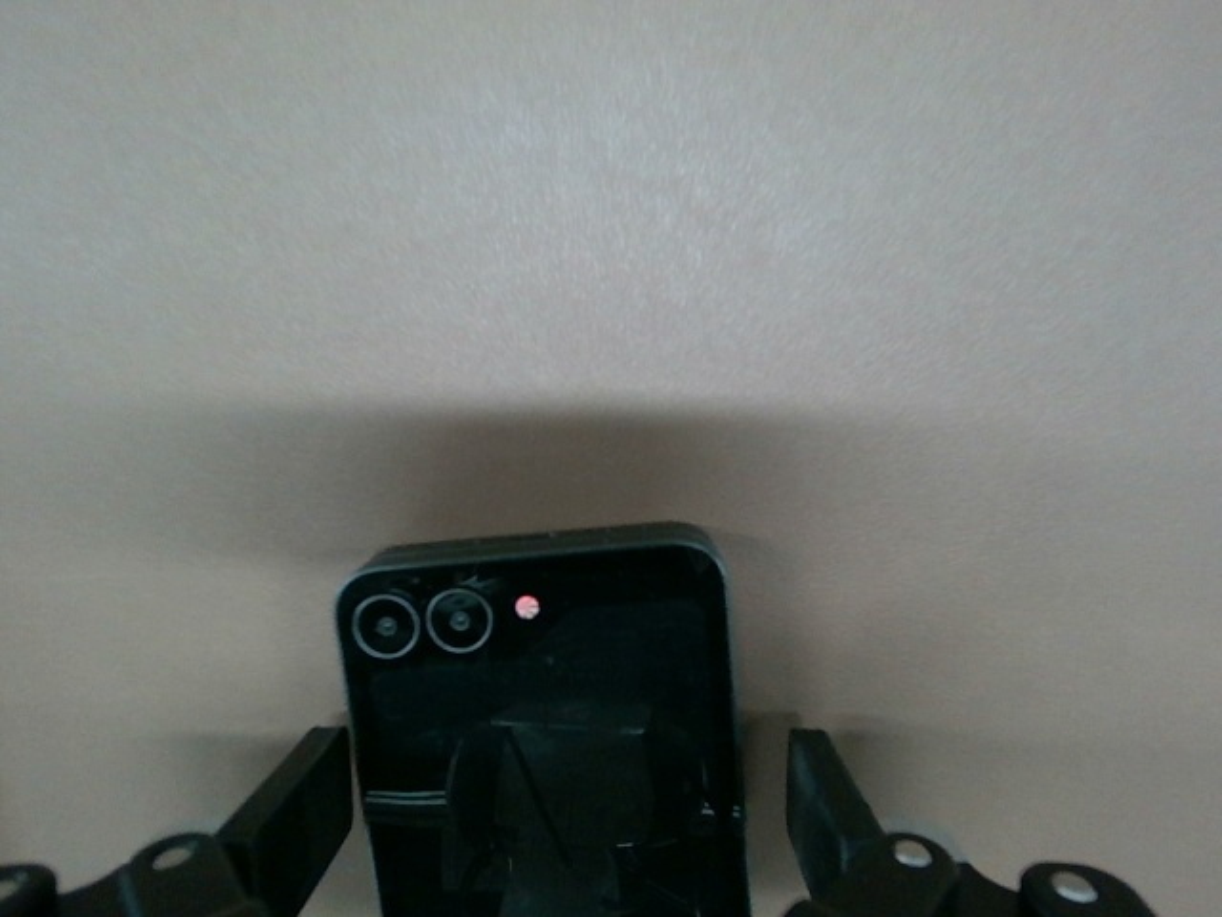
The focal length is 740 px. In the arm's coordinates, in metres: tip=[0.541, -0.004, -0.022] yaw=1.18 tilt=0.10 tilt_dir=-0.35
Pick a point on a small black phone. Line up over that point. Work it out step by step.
Small black phone: at (541, 679)
Spot straight below the gripper: (570, 746)
Error right in the image ≈ -0.002 m
Error up in the image ≈ 0.032 m
Image right, in the arm's axes = (cos(yaw), sin(yaw)) = (cos(1.18), sin(1.18)) = (0.381, 0.925)
Image up, in the arm's axes = (-sin(yaw), cos(yaw)) = (-0.925, 0.381)
Move = error right × image right + error up × image up = -0.002 × (0.381, 0.925) + 0.032 × (-0.925, 0.381) = (-0.030, 0.010) m
Target = tip + move = (0.541, -0.004) + (-0.030, 0.010) = (0.511, 0.006) m
Length of the move = √((-0.030)² + 0.010²) = 0.032 m
Lined up before moving (within 0.02 m)? 0.032 ≥ 0.02, so no
